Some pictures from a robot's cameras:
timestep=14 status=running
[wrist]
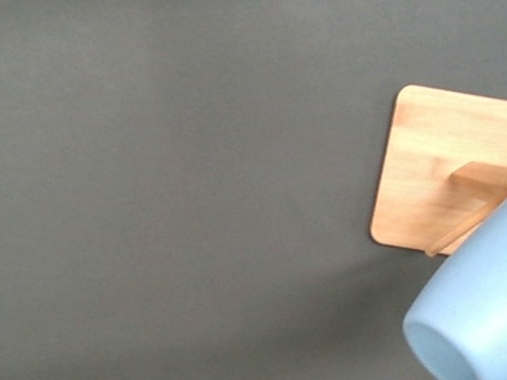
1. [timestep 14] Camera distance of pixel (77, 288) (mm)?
602 mm
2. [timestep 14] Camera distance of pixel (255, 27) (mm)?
575 mm
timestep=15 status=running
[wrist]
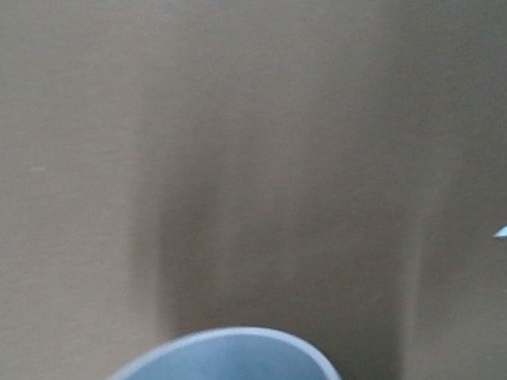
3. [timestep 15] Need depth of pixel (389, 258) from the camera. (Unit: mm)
200 mm
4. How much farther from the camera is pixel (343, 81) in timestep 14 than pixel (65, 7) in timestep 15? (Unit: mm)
377 mm
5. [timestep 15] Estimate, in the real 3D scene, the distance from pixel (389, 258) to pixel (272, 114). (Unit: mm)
66 mm
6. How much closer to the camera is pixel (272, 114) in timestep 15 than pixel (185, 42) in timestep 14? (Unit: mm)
380 mm
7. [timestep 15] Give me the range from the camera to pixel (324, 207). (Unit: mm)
200 mm
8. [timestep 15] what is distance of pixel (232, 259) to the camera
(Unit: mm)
202 mm
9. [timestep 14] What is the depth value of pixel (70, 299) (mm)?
603 mm
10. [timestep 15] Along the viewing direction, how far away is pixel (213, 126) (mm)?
200 mm
